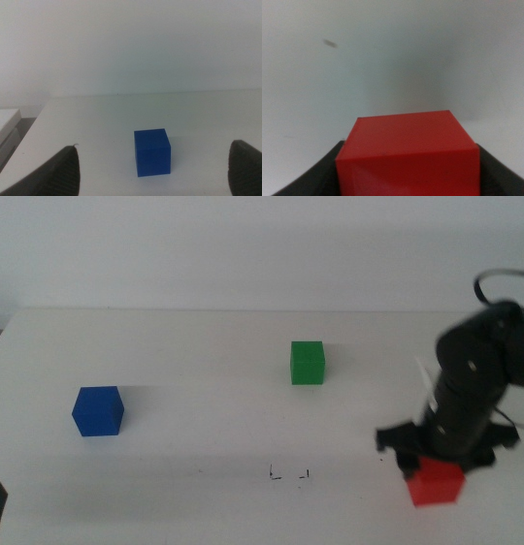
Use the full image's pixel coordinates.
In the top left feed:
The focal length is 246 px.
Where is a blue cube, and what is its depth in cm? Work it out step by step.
Position in the image: (151, 151)
Edge pixels: (151, 129), (155, 175)
Span in pixels = √((155 - 151)² + (175 - 129)²) = 46 px
Physical span ≈ 6.8 cm
Depth = focal length × physical span / span in pixels = 246 × 6.8 / 46 = 36.4 cm
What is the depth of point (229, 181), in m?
0.118
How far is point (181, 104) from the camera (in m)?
0.584
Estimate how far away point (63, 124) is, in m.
0.517
